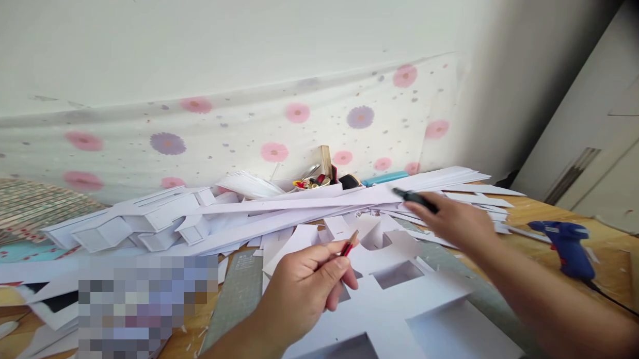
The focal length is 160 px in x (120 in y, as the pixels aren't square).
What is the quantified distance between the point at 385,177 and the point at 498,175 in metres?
0.629

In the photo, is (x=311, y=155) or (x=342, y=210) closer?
(x=342, y=210)

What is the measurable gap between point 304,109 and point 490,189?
26.41 inches

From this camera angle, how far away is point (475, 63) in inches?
19.20

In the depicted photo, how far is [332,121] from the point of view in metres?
0.521

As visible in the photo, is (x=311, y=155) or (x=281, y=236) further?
(x=311, y=155)

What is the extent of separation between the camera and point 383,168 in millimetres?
676

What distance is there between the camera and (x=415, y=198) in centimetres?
25.5

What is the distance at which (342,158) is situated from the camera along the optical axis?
0.605 meters

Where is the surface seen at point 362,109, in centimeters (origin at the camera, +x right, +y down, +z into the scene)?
(13.9, -30.4, 51.8)

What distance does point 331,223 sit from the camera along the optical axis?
1.194ft

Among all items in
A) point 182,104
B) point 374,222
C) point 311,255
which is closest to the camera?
point 311,255

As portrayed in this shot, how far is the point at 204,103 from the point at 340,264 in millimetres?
571

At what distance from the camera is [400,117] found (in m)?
0.556

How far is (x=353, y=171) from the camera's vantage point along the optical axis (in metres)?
0.645

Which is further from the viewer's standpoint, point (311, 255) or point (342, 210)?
point (342, 210)

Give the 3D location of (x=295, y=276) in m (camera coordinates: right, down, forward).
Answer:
(-0.022, 0.118, 0.151)

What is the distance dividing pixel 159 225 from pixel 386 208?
0.565 m

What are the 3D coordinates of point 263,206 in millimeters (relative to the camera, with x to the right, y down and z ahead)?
(-160, 103, 457)

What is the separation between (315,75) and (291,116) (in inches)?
6.20

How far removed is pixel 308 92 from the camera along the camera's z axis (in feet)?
1.523

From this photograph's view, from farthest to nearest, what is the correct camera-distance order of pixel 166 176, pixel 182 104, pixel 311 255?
pixel 166 176
pixel 182 104
pixel 311 255

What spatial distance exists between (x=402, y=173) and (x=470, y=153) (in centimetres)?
33.6
